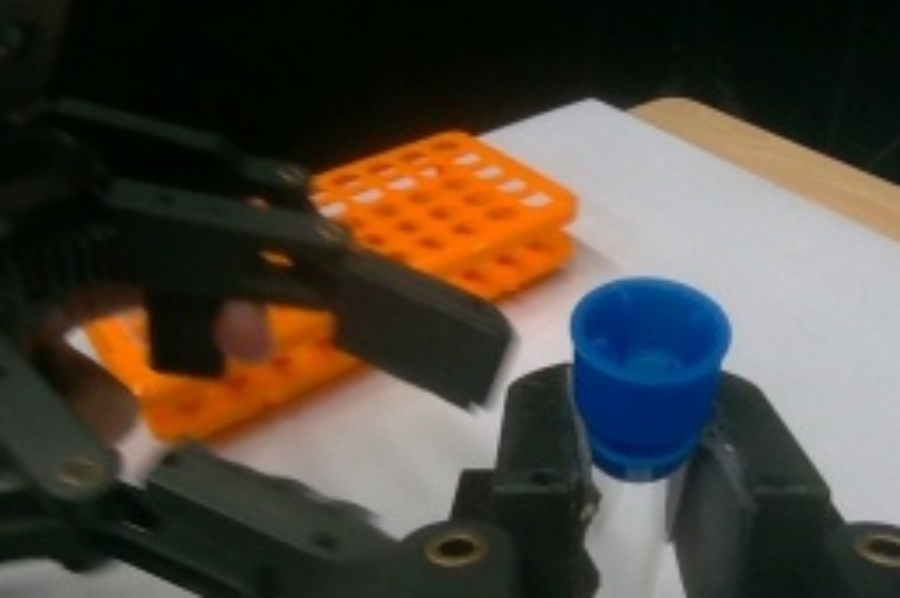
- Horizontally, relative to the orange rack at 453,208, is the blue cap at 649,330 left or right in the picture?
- Right.
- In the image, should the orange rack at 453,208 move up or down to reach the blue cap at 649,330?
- Down.
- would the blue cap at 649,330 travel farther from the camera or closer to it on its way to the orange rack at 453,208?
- Farther.
